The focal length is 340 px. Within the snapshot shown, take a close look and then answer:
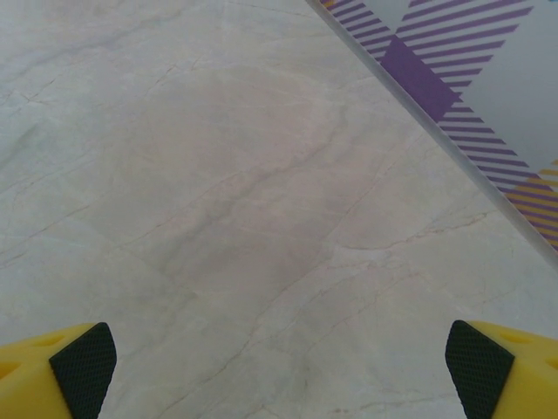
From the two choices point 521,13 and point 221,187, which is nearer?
point 221,187

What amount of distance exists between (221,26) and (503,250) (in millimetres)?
267

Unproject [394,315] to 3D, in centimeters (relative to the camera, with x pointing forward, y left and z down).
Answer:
(19.2, -6.7, 5.9)

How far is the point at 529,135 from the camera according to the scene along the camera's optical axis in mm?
270

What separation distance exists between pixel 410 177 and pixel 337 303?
0.342 feet

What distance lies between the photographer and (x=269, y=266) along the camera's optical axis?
196mm

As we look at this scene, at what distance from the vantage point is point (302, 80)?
0.26m

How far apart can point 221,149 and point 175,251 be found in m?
0.07

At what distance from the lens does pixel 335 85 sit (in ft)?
0.87

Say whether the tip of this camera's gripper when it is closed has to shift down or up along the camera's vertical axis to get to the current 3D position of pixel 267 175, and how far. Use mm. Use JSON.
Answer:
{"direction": "up", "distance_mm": 58}

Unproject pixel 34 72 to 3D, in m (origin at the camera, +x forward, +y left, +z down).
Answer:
(0.236, 0.168, -0.096)

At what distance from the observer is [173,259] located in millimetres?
191

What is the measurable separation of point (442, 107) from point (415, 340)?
234mm

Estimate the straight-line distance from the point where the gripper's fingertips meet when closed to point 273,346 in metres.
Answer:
0.09

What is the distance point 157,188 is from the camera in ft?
0.69

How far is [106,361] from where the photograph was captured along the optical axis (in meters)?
0.09

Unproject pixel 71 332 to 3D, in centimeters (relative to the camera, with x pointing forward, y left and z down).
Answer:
(8.3, 5.0, 3.0)

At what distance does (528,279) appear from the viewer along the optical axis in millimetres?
212

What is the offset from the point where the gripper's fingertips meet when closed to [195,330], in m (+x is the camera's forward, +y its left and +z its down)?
(0.084, 0.042, 0.027)

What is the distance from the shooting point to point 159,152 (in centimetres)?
22.0

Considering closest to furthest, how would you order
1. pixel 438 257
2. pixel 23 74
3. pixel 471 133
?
pixel 438 257
pixel 23 74
pixel 471 133

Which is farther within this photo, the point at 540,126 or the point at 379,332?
the point at 540,126

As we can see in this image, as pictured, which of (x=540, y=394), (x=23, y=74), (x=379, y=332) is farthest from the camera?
(x=23, y=74)

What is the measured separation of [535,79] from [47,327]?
353 mm

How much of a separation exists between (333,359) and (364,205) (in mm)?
96

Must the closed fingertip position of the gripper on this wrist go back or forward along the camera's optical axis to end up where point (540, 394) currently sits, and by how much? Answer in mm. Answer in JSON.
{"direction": "back", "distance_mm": 31}
